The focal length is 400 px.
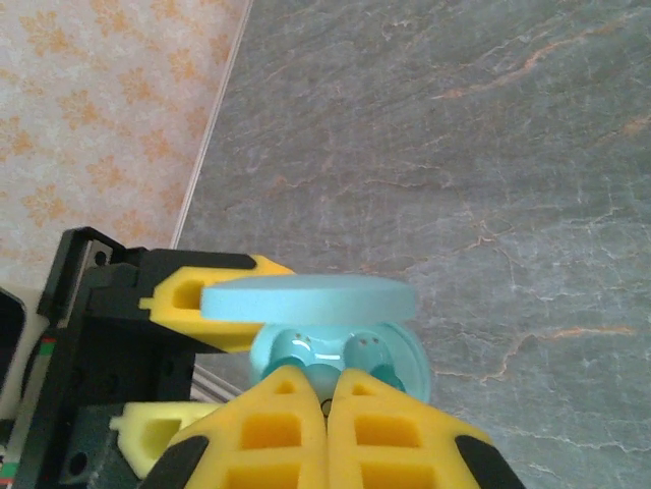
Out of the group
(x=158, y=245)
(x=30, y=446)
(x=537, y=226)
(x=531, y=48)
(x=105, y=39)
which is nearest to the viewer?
(x=30, y=446)

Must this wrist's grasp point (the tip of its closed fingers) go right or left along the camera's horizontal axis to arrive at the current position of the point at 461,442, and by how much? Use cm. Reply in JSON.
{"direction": "right", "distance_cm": 2.0}

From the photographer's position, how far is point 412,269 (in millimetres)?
406

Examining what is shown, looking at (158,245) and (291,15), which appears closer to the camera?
(291,15)

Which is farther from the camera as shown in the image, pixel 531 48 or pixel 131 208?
pixel 131 208

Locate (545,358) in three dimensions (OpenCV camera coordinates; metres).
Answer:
(0.179, 0.097, 0.327)

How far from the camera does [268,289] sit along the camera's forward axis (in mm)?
94

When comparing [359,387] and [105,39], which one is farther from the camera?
[105,39]

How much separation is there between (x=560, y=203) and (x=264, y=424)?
354 mm

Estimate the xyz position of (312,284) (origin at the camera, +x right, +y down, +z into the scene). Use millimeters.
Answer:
(-4, 11, 97)

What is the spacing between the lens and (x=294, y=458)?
0.191 ft

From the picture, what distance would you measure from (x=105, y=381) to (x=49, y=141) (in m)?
0.533

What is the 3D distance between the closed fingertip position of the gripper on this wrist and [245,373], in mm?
434

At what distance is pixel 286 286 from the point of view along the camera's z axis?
0.314ft

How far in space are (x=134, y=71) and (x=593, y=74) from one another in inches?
23.75

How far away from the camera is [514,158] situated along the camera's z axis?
0.375m

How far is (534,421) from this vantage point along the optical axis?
1.057ft

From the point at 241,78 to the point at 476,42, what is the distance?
0.360 metres

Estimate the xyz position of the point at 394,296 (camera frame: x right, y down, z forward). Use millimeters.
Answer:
(15, 13, 93)

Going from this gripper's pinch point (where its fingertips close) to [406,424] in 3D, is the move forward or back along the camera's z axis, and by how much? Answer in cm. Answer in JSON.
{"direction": "back", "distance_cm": 2.3}

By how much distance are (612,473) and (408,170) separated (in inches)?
12.20

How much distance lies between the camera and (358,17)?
1.700 ft

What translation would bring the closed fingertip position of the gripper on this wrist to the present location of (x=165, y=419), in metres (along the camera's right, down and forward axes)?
(-0.049, 0.017, 0.022)

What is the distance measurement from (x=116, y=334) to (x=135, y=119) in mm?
577

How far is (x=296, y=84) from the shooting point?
553 mm

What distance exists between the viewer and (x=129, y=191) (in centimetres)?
63.4

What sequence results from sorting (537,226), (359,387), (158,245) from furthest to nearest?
(158,245) → (537,226) → (359,387)
